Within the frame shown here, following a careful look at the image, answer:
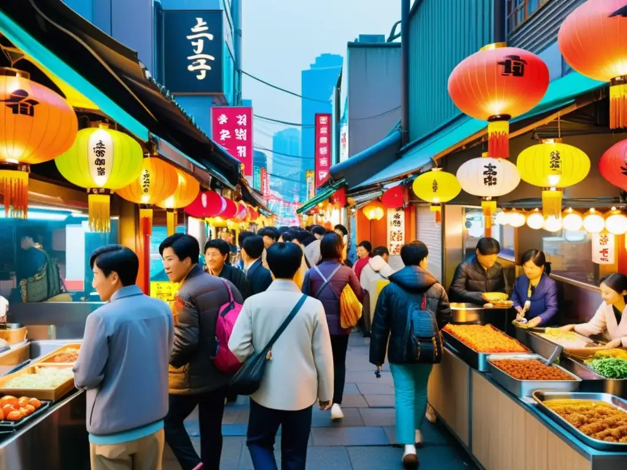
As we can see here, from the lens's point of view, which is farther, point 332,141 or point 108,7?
point 332,141

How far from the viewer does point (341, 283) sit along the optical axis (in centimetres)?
670

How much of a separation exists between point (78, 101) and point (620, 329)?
653 centimetres

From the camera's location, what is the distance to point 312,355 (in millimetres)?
3973

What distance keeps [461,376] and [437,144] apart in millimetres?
6539

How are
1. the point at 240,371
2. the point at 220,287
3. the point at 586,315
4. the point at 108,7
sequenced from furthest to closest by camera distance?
1. the point at 108,7
2. the point at 586,315
3. the point at 220,287
4. the point at 240,371

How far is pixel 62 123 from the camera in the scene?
3402 mm

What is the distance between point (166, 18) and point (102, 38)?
12.0 metres

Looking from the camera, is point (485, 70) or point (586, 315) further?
point (586, 315)

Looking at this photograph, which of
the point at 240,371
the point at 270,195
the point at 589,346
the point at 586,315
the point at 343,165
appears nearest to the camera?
the point at 240,371

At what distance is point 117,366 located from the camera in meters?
3.36

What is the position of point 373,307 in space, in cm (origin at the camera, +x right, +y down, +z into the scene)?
(148, 178, 1208)

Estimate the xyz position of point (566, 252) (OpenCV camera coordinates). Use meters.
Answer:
(6.48, 0.45, 12.58)

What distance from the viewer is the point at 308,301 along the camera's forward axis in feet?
12.9

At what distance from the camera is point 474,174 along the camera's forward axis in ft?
22.6

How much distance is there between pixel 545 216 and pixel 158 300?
4787 mm

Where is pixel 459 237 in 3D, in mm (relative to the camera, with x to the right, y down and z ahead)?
(3715, 70, 12492)

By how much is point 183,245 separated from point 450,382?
3.84 m

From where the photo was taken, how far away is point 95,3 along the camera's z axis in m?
14.5

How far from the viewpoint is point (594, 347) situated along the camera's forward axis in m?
5.57

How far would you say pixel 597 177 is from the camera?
10164 millimetres

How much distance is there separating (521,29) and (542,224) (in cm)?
385

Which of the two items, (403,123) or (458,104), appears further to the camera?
(403,123)
